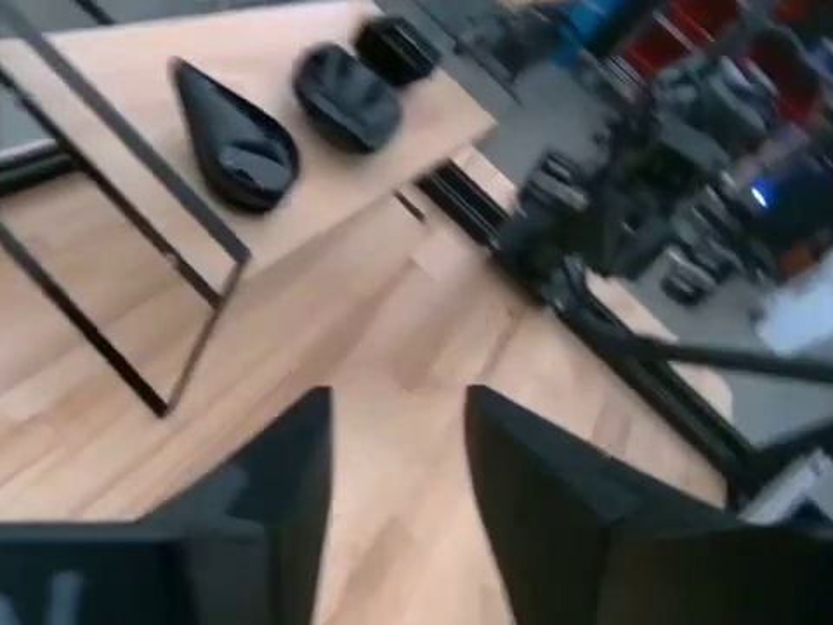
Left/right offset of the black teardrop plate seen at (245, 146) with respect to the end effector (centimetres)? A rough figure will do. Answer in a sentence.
The lateral move that lines the hand up with the black teardrop plate seen at (245, 146) is 7 cm left.
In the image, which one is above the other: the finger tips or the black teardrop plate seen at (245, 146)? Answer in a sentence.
In the image, the black teardrop plate seen at (245, 146) is above the finger tips.
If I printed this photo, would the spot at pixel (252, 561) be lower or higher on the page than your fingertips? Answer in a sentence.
In the photo, the spot at pixel (252, 561) appears lower than the fingertips.
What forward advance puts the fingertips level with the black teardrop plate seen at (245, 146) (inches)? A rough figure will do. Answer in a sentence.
To be level with the black teardrop plate seen at (245, 146), the gripper must still advance 9 in.
